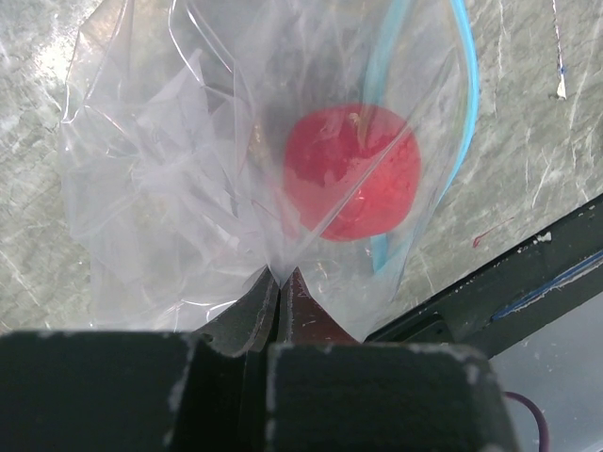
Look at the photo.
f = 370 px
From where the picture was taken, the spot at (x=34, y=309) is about 0.242m away.
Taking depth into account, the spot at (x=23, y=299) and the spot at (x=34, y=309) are 0.009m apart.
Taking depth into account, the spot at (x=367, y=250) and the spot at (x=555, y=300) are 0.232m apart.
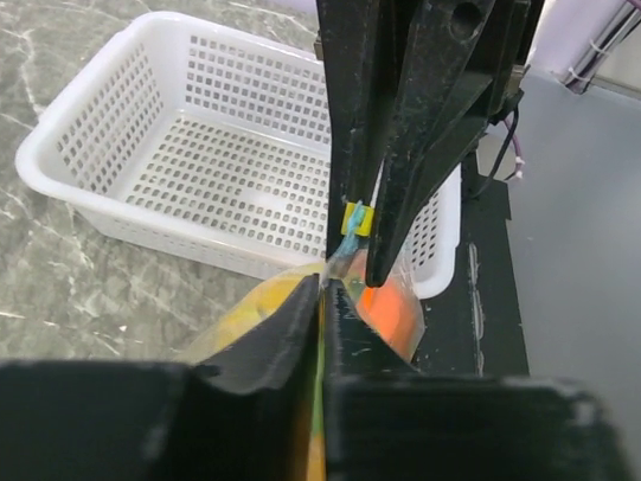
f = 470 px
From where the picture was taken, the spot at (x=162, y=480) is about 0.033m away.
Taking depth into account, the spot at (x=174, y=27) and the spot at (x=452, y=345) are 0.430m apart.
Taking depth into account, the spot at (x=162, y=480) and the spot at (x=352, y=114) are 0.111m apart.
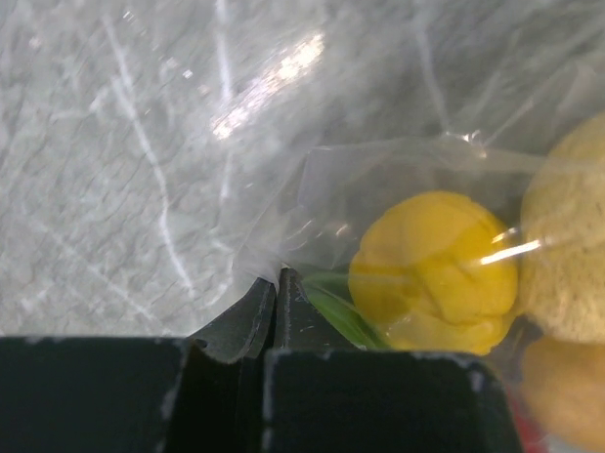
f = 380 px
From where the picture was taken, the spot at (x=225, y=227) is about 0.184m away.
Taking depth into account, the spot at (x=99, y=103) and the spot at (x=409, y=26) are 0.132m apart.
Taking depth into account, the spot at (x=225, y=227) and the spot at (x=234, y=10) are 0.093m apart.
